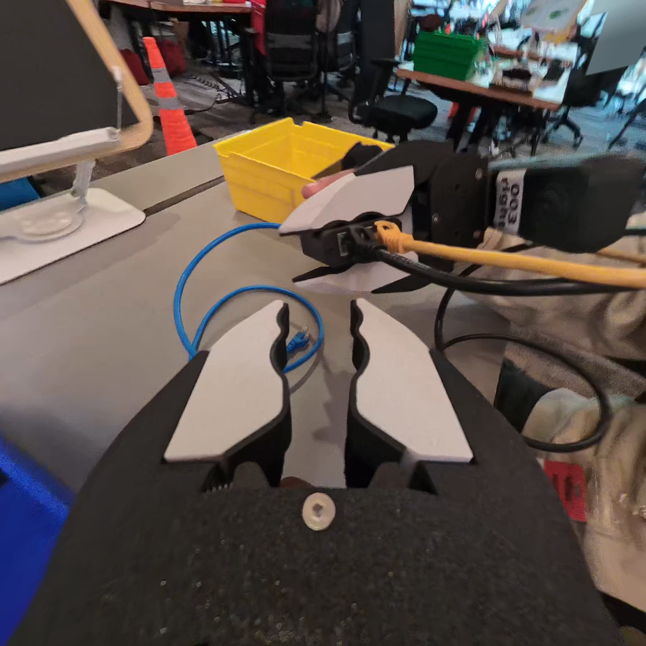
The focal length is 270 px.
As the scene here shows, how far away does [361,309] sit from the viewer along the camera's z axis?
0.116 metres

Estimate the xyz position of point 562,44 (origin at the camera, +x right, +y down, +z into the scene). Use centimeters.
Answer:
(218.3, -254.1, 247.1)

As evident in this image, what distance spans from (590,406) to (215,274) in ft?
1.694

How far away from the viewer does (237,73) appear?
12.528 ft

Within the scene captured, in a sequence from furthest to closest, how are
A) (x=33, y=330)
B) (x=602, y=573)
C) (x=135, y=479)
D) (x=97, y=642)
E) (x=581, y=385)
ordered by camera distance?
(x=581, y=385) → (x=33, y=330) → (x=602, y=573) → (x=135, y=479) → (x=97, y=642)

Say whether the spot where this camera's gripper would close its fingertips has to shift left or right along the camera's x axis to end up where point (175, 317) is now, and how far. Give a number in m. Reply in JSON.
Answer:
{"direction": "left", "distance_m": 0.160}

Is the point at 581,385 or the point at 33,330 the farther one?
the point at 581,385

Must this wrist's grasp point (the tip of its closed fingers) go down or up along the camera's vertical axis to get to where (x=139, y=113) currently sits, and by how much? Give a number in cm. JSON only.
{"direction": "up", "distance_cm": 27.9}

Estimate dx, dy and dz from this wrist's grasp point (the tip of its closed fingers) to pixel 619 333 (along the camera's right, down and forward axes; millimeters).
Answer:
(321, 21, 149)

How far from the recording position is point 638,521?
22.9 centimetres

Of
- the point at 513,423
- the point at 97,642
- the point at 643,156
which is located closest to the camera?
the point at 97,642

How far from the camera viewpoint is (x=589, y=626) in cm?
4.0

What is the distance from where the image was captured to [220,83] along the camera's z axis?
366.0cm

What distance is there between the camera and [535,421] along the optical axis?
1.150 ft

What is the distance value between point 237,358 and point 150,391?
0.784ft

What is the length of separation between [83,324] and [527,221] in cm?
43.2

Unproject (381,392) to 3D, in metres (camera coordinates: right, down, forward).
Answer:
(0.017, 0.020, 0.078)

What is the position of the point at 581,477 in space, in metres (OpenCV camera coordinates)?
(0.251, 0.150, 0.263)

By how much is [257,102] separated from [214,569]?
12.719ft

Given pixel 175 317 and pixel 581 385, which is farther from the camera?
pixel 581 385

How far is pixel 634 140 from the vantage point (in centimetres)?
358.3

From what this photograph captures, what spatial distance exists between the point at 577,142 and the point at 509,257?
470.5cm

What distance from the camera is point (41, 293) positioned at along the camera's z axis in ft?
1.107

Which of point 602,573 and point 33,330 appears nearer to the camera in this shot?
point 602,573

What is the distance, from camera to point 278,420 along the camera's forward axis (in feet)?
0.229

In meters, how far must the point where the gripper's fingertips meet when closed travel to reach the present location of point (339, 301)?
0.233

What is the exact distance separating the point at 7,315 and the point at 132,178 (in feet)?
1.183
